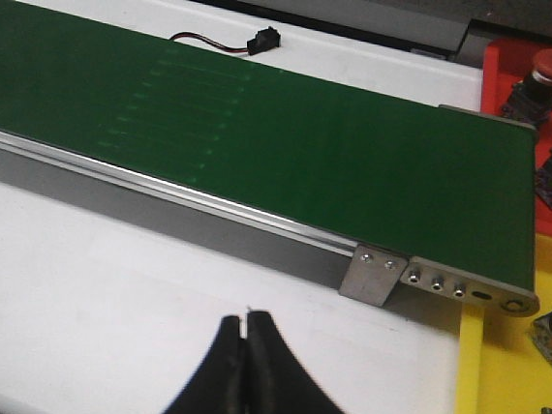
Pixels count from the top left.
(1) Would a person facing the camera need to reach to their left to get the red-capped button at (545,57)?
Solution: yes
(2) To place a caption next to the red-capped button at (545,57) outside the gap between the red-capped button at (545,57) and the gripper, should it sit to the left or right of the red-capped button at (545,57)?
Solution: right
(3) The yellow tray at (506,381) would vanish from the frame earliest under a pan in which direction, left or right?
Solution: left
